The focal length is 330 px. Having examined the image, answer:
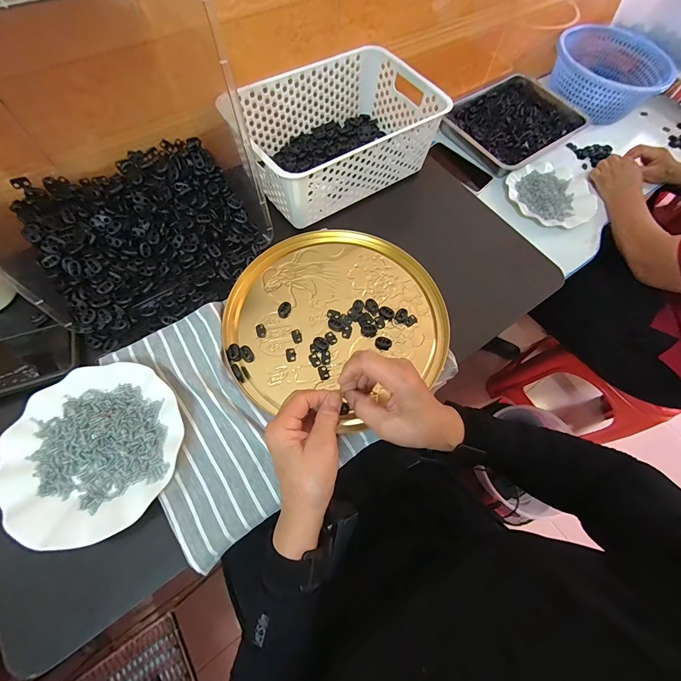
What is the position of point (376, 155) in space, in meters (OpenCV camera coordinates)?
(0.053, -0.275, 0.490)

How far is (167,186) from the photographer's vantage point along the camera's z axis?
46.5cm

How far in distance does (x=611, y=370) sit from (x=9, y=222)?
1141 mm

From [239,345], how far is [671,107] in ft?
4.312

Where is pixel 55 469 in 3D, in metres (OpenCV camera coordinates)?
(-0.308, 0.139, 0.356)

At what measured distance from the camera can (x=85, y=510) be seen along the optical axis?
1.114 ft

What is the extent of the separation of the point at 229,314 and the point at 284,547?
0.940ft

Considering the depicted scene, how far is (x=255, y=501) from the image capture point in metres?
0.361

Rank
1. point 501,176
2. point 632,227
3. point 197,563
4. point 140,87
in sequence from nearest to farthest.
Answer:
point 197,563 → point 140,87 → point 632,227 → point 501,176

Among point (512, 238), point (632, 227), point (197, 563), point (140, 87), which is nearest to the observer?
point (197, 563)

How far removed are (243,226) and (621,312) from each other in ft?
2.455

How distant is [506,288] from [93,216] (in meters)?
0.659

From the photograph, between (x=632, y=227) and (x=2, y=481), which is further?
(x=632, y=227)

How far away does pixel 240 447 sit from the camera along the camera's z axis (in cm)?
38.3

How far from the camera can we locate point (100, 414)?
1.206 feet

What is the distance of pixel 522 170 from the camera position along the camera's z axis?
0.745 metres

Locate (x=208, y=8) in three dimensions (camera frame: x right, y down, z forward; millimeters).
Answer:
(-117, -295, 293)

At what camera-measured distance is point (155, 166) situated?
0.464m

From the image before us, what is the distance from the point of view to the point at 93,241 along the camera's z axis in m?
0.434

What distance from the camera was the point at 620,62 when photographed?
91.3 centimetres

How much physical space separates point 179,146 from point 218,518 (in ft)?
1.628

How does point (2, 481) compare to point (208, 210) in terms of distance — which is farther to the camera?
point (208, 210)

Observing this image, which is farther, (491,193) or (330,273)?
(491,193)
